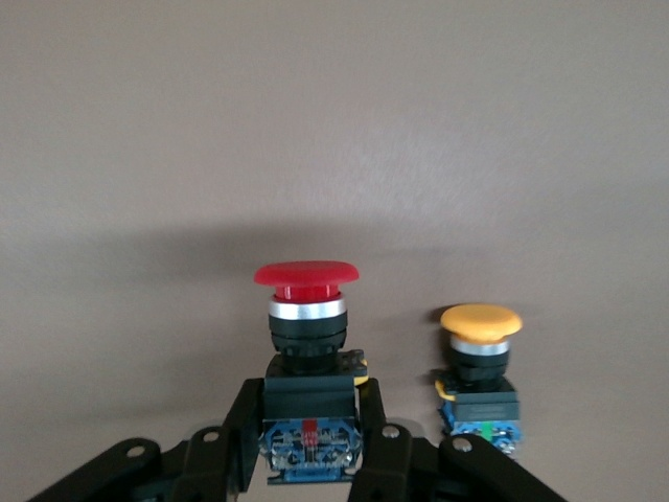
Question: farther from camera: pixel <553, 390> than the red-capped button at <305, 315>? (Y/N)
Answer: Y

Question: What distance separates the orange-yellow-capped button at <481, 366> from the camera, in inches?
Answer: Maybe 8 in.

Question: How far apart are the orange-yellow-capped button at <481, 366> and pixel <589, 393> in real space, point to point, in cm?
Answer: Roughly 8 cm in a straight line.

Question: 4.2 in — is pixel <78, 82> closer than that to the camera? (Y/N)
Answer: N

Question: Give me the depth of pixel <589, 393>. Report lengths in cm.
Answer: Pixel <589, 393> sits about 22 cm away.

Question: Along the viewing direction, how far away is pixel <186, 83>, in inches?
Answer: Looks like 8 in.

